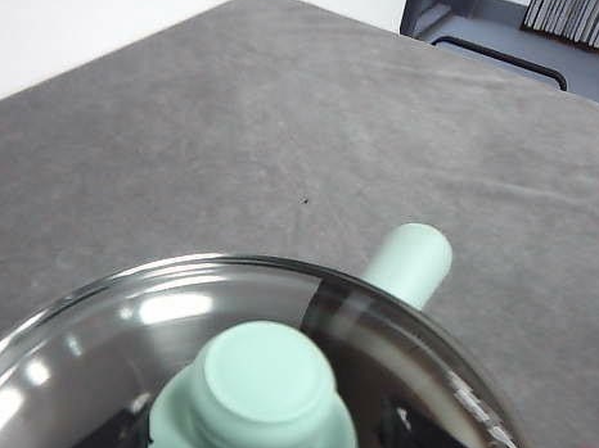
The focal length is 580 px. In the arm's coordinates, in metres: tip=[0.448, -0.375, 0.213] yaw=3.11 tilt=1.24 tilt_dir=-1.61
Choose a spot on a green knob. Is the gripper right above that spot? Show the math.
Green knob: at (251, 419)
Spot straight below the gripper: (271, 416)
Gap right in the picture ≈ -0.004 m
Gap up in the picture ≈ -0.004 m
Picture right, in the arm's axes = (cos(yaw), sin(yaw)) = (cos(3.11), sin(3.11)) = (-1.000, 0.032)
Picture up, in the arm's axes = (-sin(yaw), cos(yaw)) = (-0.032, -1.000)
Move = gap right * picture right + gap up * picture up = -0.004 * (-1.000, 0.032) + (-0.004) * (-0.032, -1.000) = (0.004, 0.004) m
New position = tip + move = (0.448, -0.375) + (0.004, 0.004) = (0.452, -0.371) m
Distance to move = sqrt(0.004^2 + 0.004^2) = 0.006 m
Lined up (within 0.02 m)? 0.006 < 0.02, so yes
